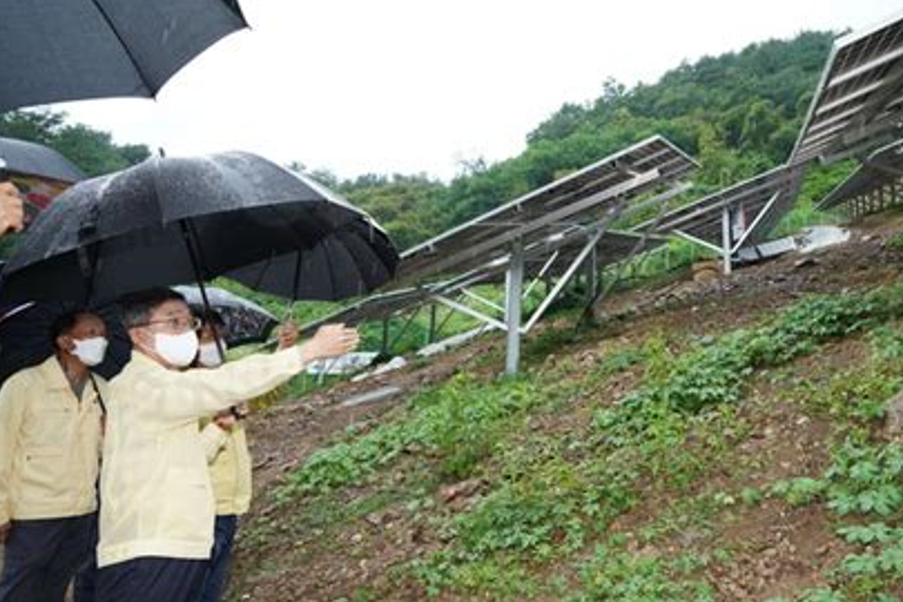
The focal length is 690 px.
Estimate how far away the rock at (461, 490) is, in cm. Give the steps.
Endpoints: (440, 496), (481, 483)
Physical size ≈ 32.1 cm
Size in the image = √((481 − 440)² + (496 − 483)²) = 43 px
Distance from the camera = focal length × physical size / size in the image = 690 × 32.1 / 43 = 515.1 cm
